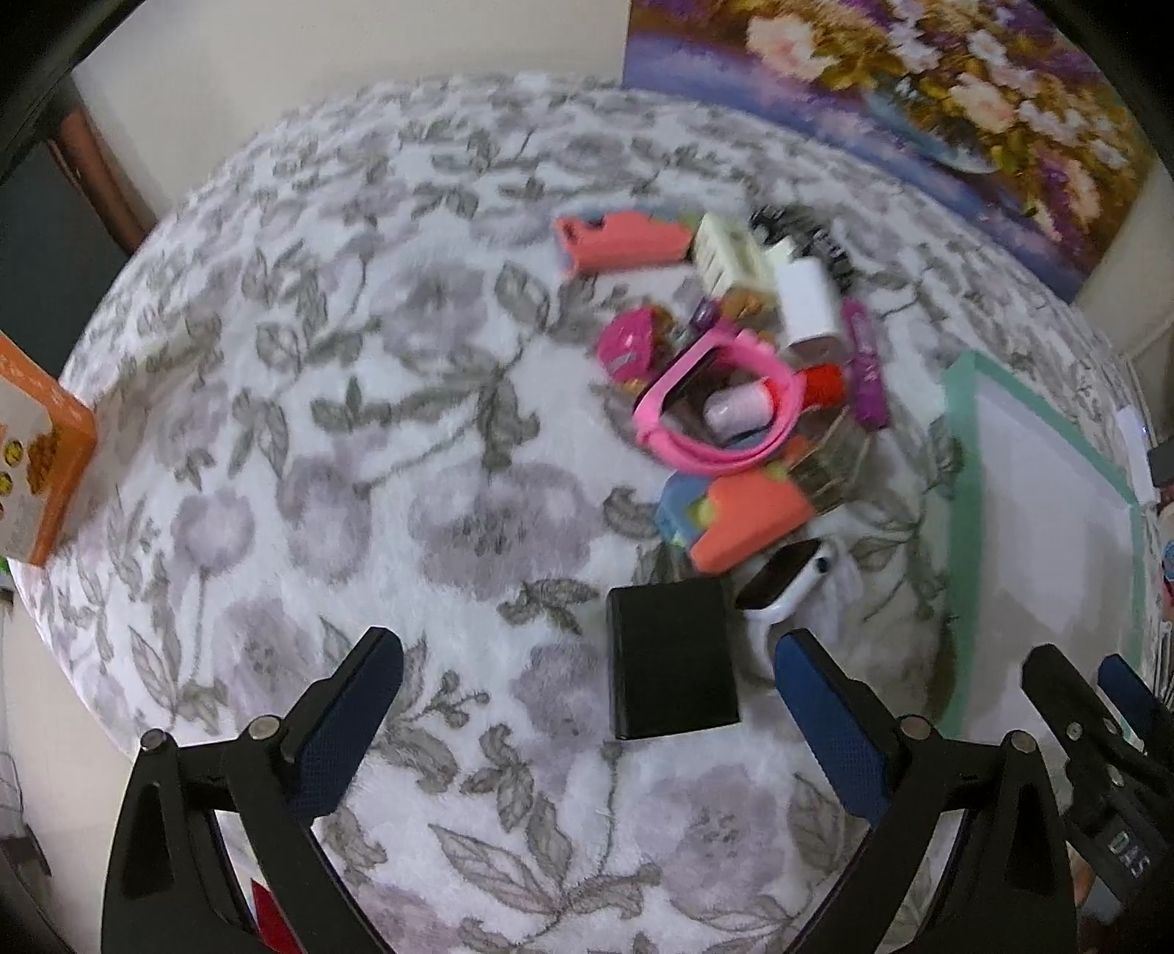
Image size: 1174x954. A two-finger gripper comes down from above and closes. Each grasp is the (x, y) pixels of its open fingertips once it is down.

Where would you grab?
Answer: [[635, 749], [652, 564]]

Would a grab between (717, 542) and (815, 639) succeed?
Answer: Yes

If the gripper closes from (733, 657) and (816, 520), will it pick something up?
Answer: No

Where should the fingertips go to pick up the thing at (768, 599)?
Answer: [[744, 552], [801, 621]]

